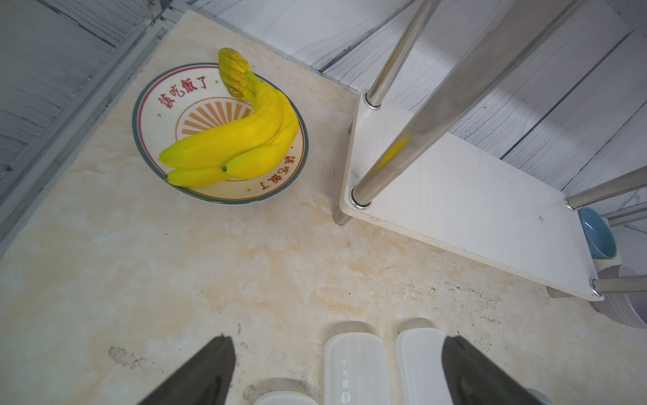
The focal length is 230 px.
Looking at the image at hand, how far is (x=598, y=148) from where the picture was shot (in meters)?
0.500

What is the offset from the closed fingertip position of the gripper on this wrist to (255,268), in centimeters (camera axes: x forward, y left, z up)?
(16.5, 8.7, -0.7)

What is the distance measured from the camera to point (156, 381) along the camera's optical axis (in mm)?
200

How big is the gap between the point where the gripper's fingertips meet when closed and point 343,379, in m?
0.200

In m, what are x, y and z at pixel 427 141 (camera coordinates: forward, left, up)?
(0.171, -0.073, 0.052)

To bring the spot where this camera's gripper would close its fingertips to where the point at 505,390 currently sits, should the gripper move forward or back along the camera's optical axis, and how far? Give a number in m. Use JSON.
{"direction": "back", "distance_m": 0.032}

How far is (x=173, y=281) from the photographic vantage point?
0.229 metres

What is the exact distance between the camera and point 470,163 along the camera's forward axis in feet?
1.219

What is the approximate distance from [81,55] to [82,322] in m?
0.296

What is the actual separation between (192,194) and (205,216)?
1.14 inches

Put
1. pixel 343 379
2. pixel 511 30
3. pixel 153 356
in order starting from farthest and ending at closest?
pixel 343 379 > pixel 153 356 > pixel 511 30

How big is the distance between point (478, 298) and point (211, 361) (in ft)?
1.342

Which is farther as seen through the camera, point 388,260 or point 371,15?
point 371,15

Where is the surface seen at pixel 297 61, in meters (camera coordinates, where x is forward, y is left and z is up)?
(0.418, 0.063, 0.265)

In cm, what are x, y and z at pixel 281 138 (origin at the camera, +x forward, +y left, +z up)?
(26.7, 5.8, 8.4)

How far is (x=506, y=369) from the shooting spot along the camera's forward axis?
341mm

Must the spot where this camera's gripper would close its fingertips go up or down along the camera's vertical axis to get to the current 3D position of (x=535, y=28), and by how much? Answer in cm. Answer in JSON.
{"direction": "up", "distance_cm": 13.3}

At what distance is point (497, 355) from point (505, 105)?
42.2cm

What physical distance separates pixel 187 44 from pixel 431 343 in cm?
51.7

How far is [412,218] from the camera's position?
0.289 m

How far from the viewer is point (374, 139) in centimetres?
31.2

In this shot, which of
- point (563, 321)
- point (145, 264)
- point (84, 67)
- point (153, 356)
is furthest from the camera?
point (563, 321)

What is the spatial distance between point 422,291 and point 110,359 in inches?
13.86

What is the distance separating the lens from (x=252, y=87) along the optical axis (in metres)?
0.287

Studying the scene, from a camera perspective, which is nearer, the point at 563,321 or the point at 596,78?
the point at 596,78

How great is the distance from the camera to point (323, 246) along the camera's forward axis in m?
0.300

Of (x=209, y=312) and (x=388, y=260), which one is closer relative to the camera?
(x=209, y=312)
